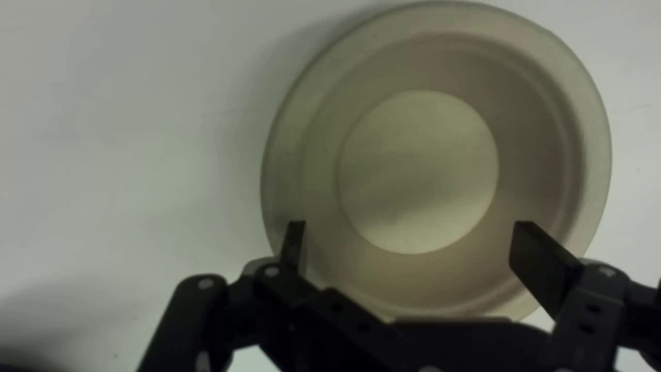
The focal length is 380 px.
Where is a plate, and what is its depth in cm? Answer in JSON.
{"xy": [421, 165], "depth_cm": 20.4}
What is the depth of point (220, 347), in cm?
11.0
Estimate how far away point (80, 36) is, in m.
0.176
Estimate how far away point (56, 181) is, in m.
0.191
